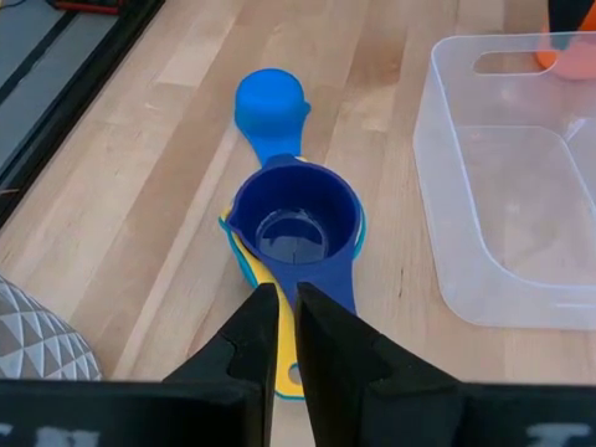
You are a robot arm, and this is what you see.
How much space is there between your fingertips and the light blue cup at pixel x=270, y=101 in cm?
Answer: I'd put it at 26.7 cm.
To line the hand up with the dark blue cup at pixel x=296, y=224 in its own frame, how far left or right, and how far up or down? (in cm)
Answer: The sideways and vertical offset from the gripper's axis to the dark blue cup at pixel x=296, y=224 is 2.5 cm right and 3.9 cm down.
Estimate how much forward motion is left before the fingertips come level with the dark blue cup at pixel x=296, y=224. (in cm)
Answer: 17.2 cm in the pointing direction.
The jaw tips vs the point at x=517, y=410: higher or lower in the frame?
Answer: In the frame, the jaw tips appear higher than the point at x=517, y=410.
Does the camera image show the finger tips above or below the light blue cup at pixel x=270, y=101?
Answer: In the camera image, the finger tips are below the light blue cup at pixel x=270, y=101.
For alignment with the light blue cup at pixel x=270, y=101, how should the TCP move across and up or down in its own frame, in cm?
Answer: It's 1.0 cm right and 4.0 cm up in the gripper's frame.
